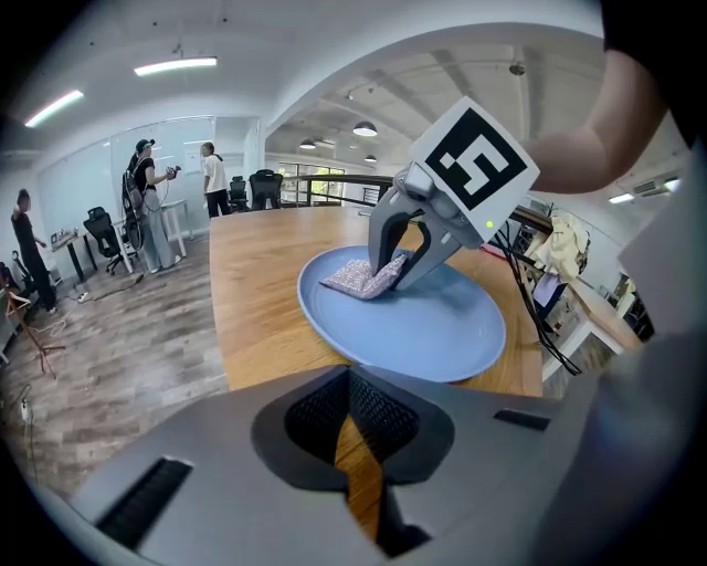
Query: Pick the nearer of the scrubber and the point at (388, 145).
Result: The nearer one is the scrubber.
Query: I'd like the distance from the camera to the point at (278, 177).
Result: The camera is 84.5 in from the point at (278, 177).
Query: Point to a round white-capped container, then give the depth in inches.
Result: I can't see the round white-capped container here.
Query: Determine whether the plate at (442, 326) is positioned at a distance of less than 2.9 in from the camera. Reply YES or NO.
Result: NO.
